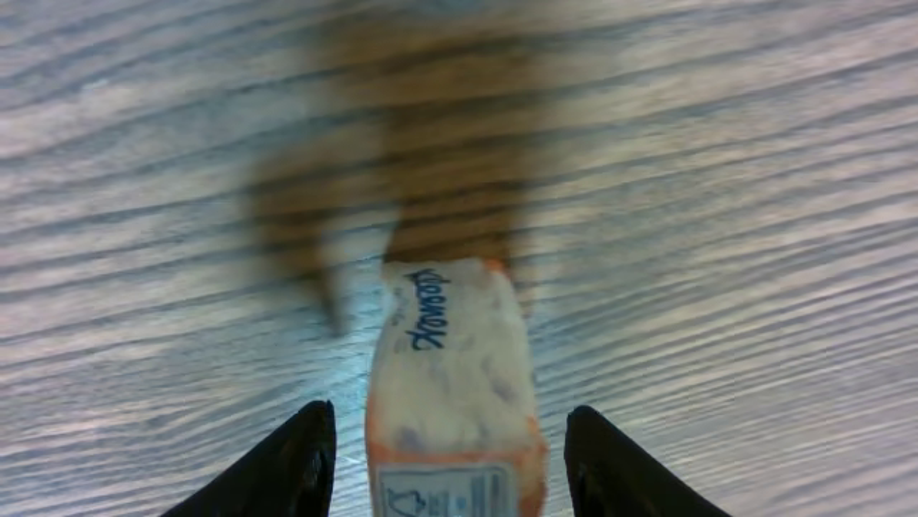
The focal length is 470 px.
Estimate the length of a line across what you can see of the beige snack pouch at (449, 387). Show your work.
Real span ≈ 2.8 cm
Endpoints: (370, 387), (532, 387)
Apparent span = 532 - 370 = 162 px
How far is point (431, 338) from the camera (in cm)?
8.6
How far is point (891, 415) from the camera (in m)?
0.14
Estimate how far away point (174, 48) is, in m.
0.08
